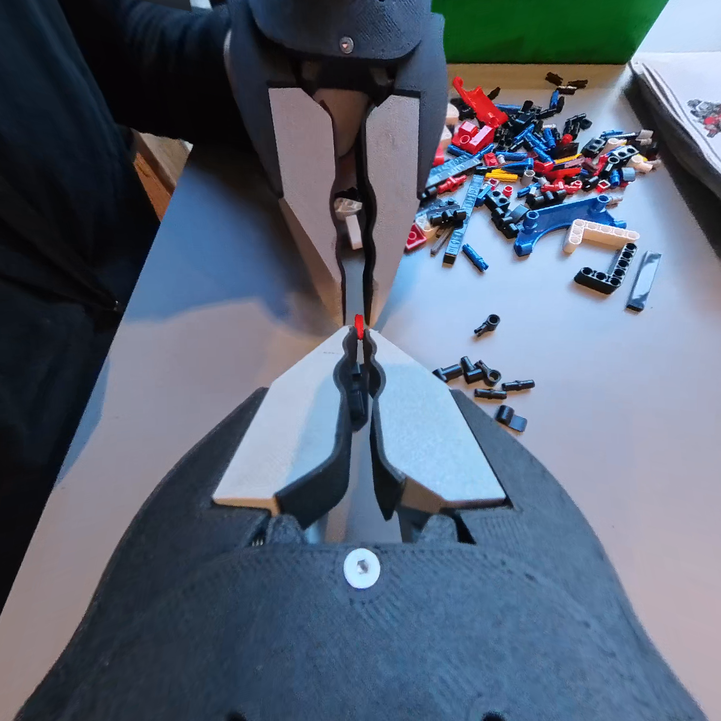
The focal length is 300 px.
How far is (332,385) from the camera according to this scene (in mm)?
97

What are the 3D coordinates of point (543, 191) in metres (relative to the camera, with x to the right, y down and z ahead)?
(0.135, -0.125, 0.223)

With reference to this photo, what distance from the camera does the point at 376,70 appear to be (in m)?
0.128

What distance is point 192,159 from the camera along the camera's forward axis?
283 millimetres

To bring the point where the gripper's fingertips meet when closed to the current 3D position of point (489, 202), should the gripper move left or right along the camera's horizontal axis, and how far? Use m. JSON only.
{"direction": "right", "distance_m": 0.095}

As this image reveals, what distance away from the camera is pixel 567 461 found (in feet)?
0.493

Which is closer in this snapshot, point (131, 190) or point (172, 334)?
point (172, 334)

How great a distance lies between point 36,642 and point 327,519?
0.140 metres

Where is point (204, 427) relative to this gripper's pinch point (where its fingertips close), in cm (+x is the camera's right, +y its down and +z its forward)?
(-8.9, 5.3, 2.1)

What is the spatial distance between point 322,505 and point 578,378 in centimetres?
16.3

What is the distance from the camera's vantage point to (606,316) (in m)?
0.181

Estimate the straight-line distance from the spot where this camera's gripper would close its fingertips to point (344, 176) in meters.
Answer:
0.098

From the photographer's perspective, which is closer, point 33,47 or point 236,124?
point 33,47

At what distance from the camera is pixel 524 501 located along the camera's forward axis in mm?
64

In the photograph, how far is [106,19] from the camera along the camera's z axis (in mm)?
229

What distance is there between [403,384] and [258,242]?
7.47 inches

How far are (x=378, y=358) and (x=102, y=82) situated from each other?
1.152ft

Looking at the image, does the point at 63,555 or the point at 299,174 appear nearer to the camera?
the point at 299,174

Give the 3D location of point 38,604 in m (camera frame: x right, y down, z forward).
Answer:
(-0.153, 0.116, 0.144)

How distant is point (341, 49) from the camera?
12.2 centimetres

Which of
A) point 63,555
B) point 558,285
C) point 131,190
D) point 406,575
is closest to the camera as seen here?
point 406,575

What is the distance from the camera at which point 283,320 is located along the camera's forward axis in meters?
0.200

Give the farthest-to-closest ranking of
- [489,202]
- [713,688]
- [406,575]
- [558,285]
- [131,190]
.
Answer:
[131,190]
[489,202]
[558,285]
[713,688]
[406,575]

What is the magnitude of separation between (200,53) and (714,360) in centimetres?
39.2

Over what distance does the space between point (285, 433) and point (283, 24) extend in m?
0.153

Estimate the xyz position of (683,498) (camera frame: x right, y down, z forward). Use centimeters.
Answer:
(14.9, 6.4, 13.9)

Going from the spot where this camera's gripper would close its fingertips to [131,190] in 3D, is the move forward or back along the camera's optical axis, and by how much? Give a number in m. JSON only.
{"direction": "forward", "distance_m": 0.089}
